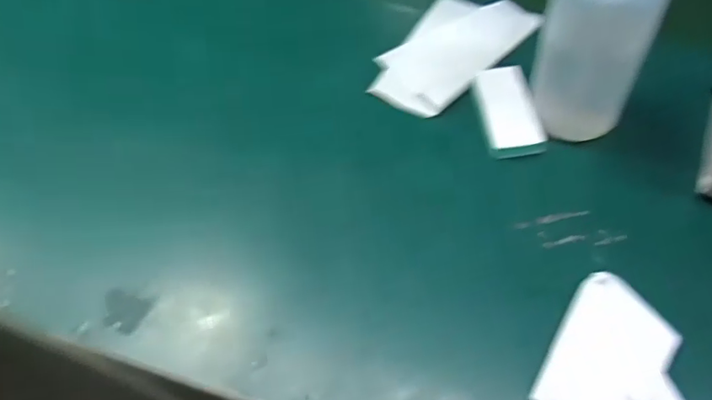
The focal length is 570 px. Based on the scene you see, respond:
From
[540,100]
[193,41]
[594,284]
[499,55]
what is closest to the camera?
[594,284]

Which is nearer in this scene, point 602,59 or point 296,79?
point 602,59

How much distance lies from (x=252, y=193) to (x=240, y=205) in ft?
0.072

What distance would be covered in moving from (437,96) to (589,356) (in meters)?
0.255

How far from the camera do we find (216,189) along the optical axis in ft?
2.508

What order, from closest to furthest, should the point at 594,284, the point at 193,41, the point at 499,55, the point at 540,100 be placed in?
the point at 594,284 < the point at 540,100 < the point at 499,55 < the point at 193,41

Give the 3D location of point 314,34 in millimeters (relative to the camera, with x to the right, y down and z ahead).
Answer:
(-51, -212, 747)

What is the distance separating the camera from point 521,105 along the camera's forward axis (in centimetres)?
47.4

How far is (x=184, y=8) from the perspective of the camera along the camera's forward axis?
28.77 inches

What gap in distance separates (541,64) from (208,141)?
1.510ft

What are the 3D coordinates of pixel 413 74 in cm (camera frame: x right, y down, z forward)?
(5.3, -11.4, 51.8)

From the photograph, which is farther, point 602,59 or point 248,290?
point 248,290

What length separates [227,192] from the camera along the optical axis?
76.5 centimetres

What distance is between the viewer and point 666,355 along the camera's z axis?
13.80 inches

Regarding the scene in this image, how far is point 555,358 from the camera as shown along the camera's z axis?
359mm

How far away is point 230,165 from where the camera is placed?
0.763m

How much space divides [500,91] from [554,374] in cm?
24.7

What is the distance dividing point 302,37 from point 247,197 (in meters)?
0.219

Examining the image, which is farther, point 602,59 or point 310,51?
point 310,51

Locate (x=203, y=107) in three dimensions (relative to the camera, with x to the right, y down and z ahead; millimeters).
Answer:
(-191, -117, 752)

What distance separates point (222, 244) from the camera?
2.512ft

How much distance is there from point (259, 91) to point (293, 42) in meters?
0.077

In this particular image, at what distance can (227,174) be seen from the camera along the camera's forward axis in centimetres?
76.3
